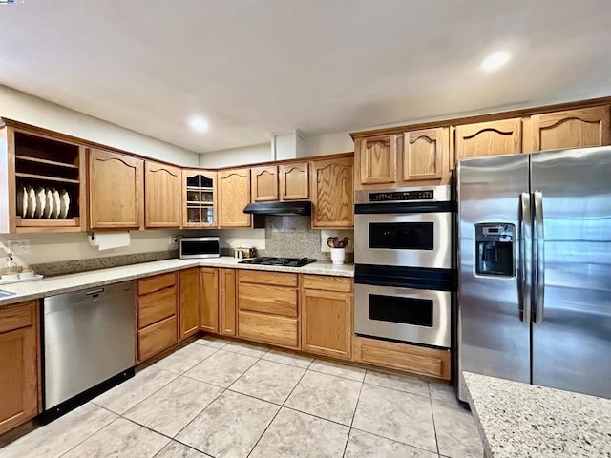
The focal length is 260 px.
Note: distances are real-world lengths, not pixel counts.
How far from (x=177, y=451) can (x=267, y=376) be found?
90 cm

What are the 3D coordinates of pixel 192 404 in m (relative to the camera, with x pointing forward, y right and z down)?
(2.00, -0.86, 1.34)

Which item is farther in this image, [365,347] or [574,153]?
[365,347]

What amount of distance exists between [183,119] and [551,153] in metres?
3.22

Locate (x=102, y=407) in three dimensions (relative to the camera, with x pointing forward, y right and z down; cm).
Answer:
(198, -153, 135)

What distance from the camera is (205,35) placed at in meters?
1.62

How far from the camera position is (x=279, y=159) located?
3287 mm

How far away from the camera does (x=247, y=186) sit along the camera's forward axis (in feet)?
11.0

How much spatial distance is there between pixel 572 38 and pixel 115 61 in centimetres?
300

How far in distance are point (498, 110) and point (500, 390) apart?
2844 mm

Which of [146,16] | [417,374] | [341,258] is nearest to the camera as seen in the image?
[146,16]

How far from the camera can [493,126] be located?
206 centimetres

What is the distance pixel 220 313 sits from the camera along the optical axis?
3.07m

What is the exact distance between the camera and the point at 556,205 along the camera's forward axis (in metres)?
1.70

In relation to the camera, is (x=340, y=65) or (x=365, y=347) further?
(x=365, y=347)

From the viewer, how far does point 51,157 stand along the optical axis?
7.94 feet

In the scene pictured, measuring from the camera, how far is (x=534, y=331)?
1.77 meters

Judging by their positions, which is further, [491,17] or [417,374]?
[417,374]

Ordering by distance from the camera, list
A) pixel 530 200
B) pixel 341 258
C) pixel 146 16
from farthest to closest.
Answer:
pixel 341 258, pixel 530 200, pixel 146 16

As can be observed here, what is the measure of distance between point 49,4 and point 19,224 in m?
1.56

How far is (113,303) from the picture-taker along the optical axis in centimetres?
224

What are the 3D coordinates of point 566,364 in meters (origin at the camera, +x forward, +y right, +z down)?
(1.72, 1.71, 0.88)

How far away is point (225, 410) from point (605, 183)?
2.94 m
